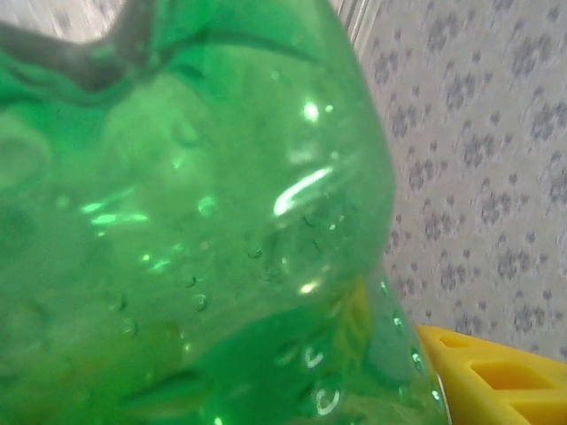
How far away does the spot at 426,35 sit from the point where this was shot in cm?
49.4
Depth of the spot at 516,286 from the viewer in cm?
50.6
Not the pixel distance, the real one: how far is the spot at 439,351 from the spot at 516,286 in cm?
53.6
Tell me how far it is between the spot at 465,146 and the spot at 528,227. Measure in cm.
14.3
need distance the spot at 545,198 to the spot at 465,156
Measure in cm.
11.6
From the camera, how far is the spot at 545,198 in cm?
46.2
